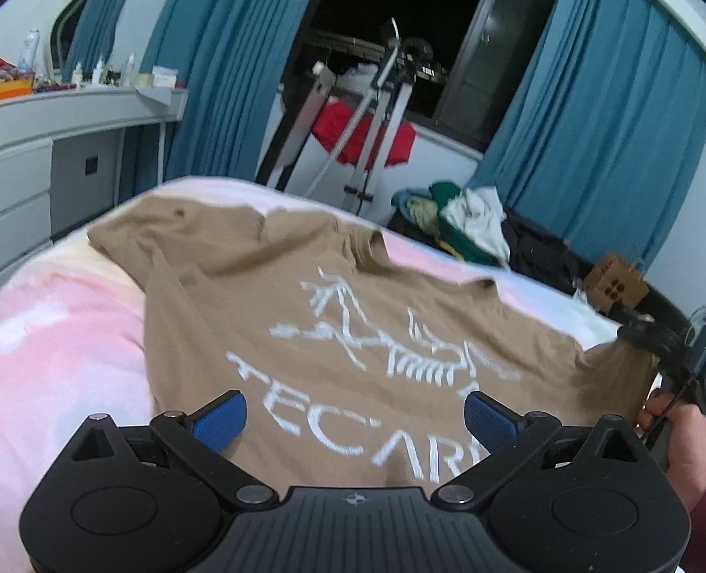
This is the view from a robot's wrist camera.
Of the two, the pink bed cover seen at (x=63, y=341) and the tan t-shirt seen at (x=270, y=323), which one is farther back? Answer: the tan t-shirt
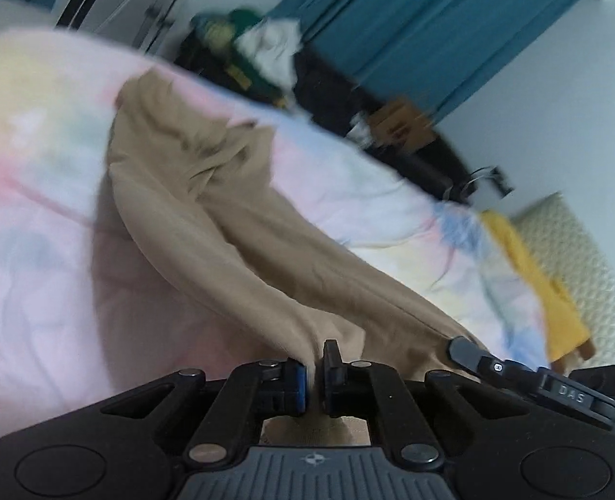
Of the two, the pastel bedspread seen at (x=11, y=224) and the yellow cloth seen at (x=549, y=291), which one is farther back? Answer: the yellow cloth
